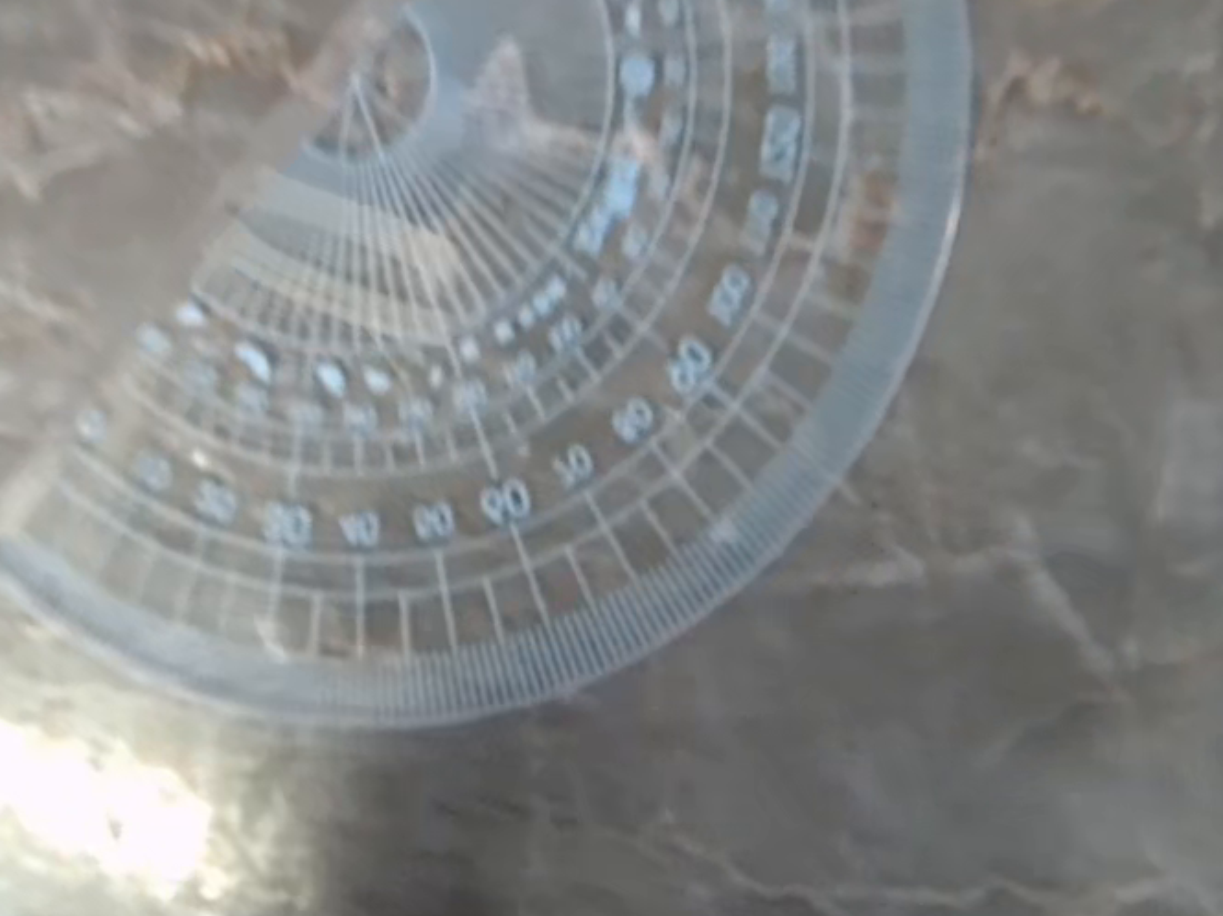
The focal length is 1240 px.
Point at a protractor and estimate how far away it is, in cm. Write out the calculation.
Location: (526, 355)
Opposite edges: (331, 48), (869, 436)
Apparent size = √((869 − 331)² + (436 − 48)²) = 663 px
True size ≈ 5.7 cm
Distance = focal length × true size ÷ apparent size = 1240 × 5.7 ÷ 663 = 10.7 cm
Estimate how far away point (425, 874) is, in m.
0.109
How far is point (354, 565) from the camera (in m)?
0.109
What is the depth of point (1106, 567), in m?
0.106
